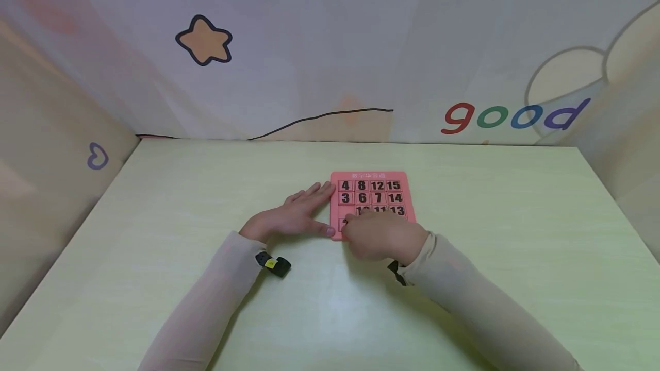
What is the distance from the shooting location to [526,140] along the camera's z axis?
0.586m

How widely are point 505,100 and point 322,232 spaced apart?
456 millimetres

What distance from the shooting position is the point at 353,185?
527 mm

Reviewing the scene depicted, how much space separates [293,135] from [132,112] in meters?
0.391

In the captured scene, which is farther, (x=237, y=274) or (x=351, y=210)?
(x=351, y=210)

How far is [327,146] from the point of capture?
0.619m

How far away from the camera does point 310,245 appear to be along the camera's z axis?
1.510ft

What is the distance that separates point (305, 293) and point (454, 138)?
18.63 inches

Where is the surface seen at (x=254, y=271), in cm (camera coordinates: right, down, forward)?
(-10.3, 13.7, 38.3)

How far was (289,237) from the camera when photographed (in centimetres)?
46.2

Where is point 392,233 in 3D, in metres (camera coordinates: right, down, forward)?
(0.080, 0.063, 0.318)

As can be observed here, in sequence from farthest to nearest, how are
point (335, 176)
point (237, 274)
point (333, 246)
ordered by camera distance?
1. point (335, 176)
2. point (333, 246)
3. point (237, 274)

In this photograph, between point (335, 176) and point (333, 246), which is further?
point (335, 176)

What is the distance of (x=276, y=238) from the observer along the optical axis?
46.3 cm

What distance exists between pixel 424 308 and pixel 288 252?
0.233m

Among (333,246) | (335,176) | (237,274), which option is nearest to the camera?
(237,274)

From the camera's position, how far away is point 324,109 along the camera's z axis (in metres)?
0.570

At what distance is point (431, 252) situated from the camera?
293 millimetres

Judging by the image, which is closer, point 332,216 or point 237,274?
point 237,274

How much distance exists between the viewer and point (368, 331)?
378mm

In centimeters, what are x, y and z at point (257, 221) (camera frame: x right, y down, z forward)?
(-10.6, 6.0, 40.9)

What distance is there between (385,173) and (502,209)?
22.4 cm

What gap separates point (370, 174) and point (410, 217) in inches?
4.94
